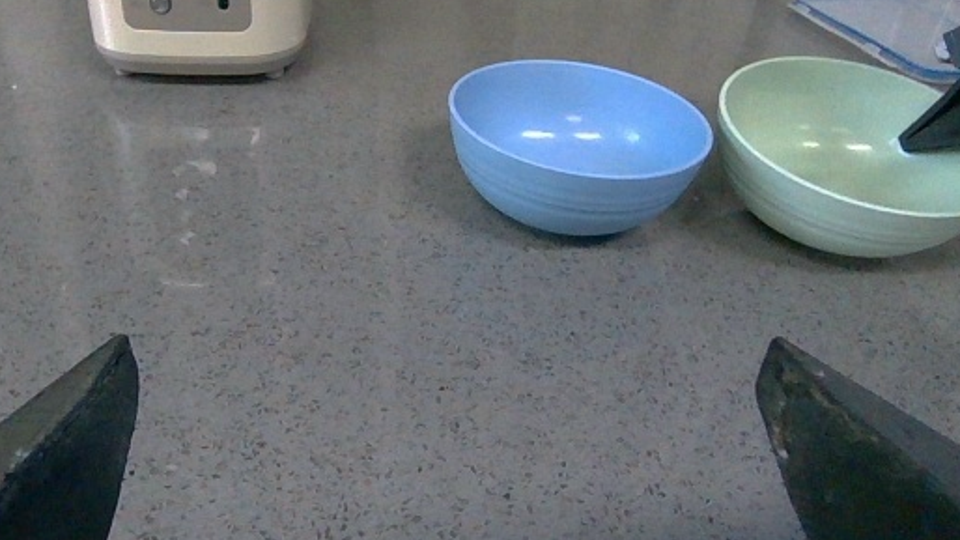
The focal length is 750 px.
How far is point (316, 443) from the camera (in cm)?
26.8
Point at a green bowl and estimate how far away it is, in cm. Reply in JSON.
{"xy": [839, 159], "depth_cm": 43.9}
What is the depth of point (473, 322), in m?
0.327
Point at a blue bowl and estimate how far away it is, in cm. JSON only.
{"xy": [578, 148], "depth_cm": 43.8}
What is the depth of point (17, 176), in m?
0.417
